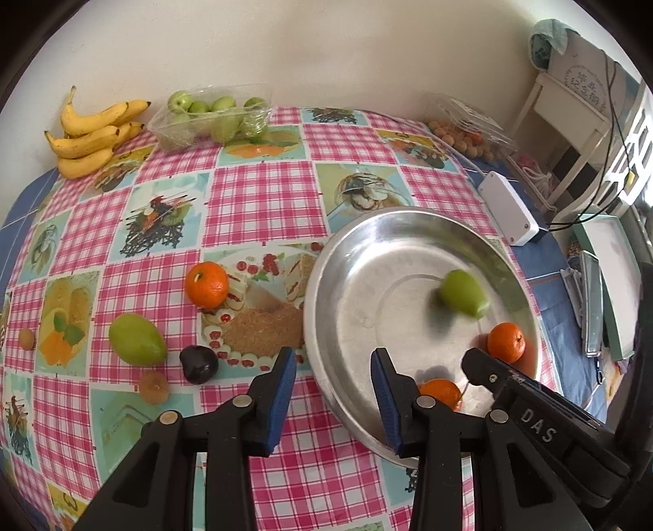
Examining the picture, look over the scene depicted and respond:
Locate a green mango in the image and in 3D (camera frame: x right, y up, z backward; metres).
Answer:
[463, 293], at (0.117, -0.005, -0.199)

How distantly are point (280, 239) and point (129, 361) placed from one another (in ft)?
0.557

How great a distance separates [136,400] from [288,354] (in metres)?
0.155

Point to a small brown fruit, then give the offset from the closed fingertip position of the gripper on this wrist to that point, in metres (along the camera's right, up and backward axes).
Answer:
(154,387), offset (-0.123, -0.035, -0.003)

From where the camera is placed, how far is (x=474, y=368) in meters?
0.149

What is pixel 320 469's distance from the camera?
144 millimetres

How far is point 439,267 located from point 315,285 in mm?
139

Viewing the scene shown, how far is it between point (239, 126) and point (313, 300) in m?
0.269

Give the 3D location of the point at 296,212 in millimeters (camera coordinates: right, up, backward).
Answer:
(-35, 77, -247)

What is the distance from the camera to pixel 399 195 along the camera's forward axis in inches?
11.13

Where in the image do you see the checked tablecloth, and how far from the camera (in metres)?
[265,196], 0.251 metres

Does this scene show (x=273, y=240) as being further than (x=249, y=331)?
Yes

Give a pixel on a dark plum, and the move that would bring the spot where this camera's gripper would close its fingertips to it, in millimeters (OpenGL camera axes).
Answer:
[199, 364], offset (-89, -17, -18)

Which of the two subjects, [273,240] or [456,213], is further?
[456,213]

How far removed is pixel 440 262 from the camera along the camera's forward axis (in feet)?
0.794

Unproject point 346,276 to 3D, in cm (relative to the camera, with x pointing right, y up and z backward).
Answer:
(1.3, 0.9, -21.0)

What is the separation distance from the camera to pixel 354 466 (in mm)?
148

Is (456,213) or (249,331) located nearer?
(249,331)

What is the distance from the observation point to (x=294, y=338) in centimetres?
18.9

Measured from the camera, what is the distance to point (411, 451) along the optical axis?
0.204ft

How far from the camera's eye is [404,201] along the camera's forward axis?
0.279 metres

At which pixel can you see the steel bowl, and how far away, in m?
(323,286), 0.180 m
